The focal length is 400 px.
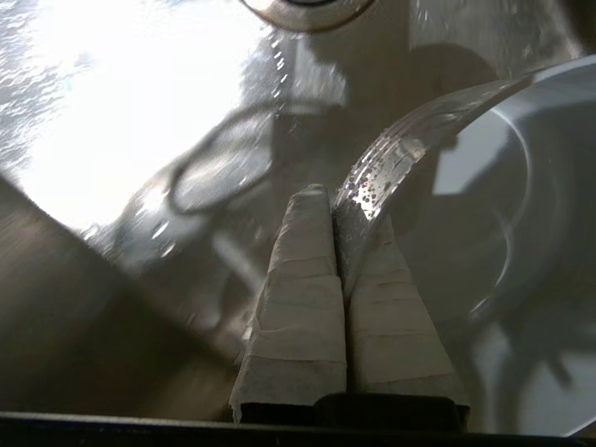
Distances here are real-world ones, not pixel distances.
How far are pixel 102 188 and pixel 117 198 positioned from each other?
12mm

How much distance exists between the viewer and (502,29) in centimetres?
29.0

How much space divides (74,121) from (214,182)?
10.7cm

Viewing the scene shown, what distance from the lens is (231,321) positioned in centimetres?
34.1

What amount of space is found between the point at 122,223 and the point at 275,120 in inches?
5.57

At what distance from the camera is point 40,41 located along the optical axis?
0.263 m

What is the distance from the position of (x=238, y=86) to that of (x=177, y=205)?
10.2cm

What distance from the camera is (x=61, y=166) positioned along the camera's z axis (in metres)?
0.289

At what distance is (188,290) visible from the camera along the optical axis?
0.330 metres

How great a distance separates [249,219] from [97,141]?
12.6 cm

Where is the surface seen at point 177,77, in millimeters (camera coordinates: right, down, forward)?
(-86, -104, 284)

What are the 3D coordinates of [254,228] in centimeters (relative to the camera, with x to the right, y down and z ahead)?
(-3.6, 0.4, 32.9)

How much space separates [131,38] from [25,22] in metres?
0.065

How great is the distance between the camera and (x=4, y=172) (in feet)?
0.921

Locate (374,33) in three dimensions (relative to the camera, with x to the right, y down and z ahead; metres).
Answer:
(0.054, -0.136, 0.287)

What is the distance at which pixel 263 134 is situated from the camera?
30.3 cm

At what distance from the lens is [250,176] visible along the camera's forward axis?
1.028 feet

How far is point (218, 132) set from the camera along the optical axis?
29.9cm
